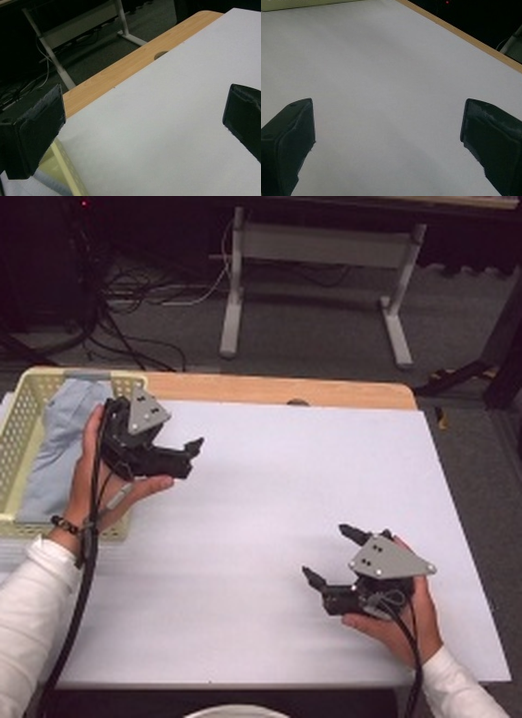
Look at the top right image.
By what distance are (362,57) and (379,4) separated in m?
0.217

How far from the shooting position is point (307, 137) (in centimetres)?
8.4

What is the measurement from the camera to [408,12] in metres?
0.438

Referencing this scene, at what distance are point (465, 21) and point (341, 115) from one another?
1.901 metres

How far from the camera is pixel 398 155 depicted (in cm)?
17.8

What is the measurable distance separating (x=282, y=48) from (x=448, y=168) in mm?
230

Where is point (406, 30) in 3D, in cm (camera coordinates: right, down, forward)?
(2.6, -12.4, 36.7)

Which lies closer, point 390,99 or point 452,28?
point 390,99

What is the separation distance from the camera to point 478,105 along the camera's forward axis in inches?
3.50

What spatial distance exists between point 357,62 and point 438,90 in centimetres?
11.2

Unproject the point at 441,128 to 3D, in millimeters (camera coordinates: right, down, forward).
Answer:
(53, 33, 217)

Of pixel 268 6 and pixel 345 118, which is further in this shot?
pixel 268 6

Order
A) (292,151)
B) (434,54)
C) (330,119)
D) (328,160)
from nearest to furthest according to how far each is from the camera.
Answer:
(292,151), (328,160), (330,119), (434,54)

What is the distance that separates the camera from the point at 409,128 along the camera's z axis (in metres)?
0.204

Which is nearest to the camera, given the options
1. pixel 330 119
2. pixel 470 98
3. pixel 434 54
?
pixel 330 119

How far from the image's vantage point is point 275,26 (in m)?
0.260

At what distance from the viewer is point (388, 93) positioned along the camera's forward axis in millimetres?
231

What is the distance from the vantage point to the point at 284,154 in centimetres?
6.3

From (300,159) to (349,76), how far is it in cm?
16.4

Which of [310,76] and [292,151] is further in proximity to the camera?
[310,76]

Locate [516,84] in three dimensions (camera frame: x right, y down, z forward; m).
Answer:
(0.198, -0.022, 0.337)

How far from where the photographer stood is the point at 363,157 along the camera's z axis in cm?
16.5

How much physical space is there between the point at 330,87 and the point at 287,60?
0.064 meters
